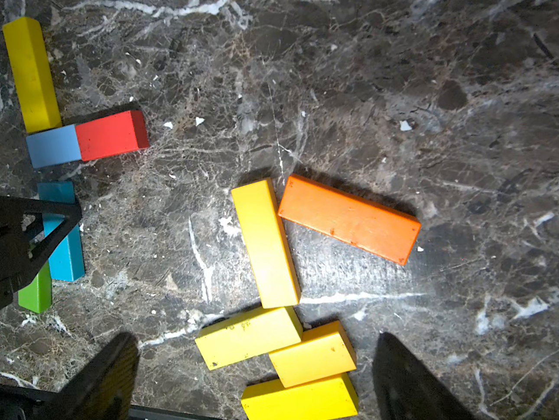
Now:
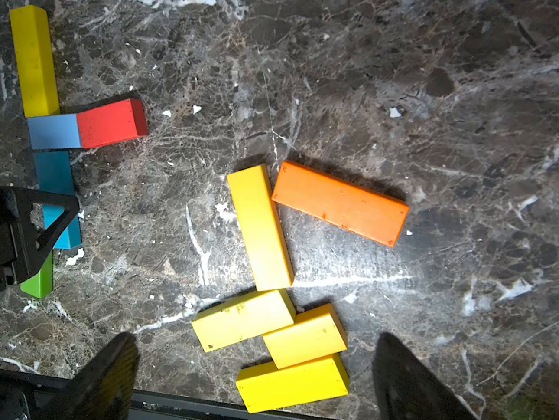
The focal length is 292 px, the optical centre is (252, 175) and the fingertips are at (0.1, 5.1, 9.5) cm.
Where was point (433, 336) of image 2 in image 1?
[445, 354]
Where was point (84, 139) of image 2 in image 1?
[83, 151]
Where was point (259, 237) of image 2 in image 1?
[265, 252]
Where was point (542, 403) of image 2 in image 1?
out of view
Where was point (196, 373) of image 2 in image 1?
[200, 390]
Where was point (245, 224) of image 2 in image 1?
[249, 238]
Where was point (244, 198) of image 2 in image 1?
[248, 212]
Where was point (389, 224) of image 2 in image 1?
[400, 241]
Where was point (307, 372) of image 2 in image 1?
[315, 391]
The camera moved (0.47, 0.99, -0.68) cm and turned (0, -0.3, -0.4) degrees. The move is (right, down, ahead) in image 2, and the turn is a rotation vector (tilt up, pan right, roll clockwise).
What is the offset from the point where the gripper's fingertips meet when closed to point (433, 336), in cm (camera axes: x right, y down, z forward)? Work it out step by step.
Same point in image 1: (445, 354)
Lens distortion: small
With the camera's turn undone = (445, 354) rotated by (0, 0.3, 0.4) degrees = (446, 356)
Disparity in y = 356 - 336 = 20 px
Pixels from centre = 356 - 175 = 181 px
Depth = (focal length * move down - pixels from centre * move ahead) / disparity = (292 * 0.99 - 181 * (-0.68)) / 20 = (289.08 - (-123.08)) / 20 = 412.16 / 20 = 20.6 cm
Right of the camera: about 12.8 cm
Down from the camera: about 10.6 cm
Offset = (right, down, depth) - fingertips = (12.8, 10.6, 20.6) - (0.1, 5.1, 9.5) = (12.7, 5.5, 11.1) cm
Would the fingertips close on that exact spot? no
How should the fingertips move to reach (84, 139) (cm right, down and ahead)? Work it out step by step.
Same point in image 1: (83, 151)
Lens distortion: small, but non-square pixels can throw off triangulation
Estimated depth: about 25.6 cm
Right of the camera: about -14.8 cm
Down from the camera: about -2.9 cm
Offset = (right, down, depth) - fingertips = (-14.8, -2.9, 25.6) - (0.1, 5.1, 9.5) = (-14.9, -8.0, 16.1) cm
Would the fingertips close on that exact spot? no
